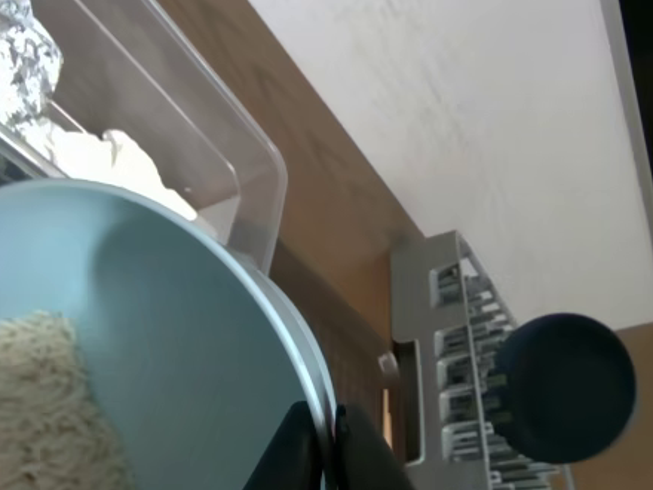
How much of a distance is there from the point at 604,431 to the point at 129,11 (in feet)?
2.108

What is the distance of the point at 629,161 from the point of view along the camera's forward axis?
2.426 ft

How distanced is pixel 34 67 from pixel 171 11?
234 millimetres

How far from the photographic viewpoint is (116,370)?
0.143 m

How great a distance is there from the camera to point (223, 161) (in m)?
0.317

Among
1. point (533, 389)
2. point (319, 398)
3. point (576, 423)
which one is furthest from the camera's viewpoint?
point (533, 389)

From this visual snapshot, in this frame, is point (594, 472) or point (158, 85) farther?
point (594, 472)

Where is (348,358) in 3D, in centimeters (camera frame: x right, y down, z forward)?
(2.2, 11.9, 50.4)

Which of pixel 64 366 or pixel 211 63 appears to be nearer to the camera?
pixel 64 366

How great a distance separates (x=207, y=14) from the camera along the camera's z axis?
48.9 cm

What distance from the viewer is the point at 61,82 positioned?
282 millimetres

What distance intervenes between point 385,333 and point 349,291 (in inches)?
3.36

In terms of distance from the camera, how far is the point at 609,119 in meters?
0.685

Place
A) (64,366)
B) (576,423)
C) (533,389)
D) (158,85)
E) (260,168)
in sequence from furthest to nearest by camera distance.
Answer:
(533,389) > (576,423) > (260,168) > (158,85) > (64,366)

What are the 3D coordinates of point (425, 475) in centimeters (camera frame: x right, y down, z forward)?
(10.2, 23.9, 49.4)

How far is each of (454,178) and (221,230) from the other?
56.0 centimetres

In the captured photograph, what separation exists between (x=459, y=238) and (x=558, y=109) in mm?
228

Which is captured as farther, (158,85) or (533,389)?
(533,389)

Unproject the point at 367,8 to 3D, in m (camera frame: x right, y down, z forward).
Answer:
(0.049, -0.284, 0.582)

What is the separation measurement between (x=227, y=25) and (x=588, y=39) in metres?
0.440

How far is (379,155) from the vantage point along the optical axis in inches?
29.67

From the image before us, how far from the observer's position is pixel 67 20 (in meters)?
0.256

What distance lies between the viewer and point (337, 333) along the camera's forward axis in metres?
0.501
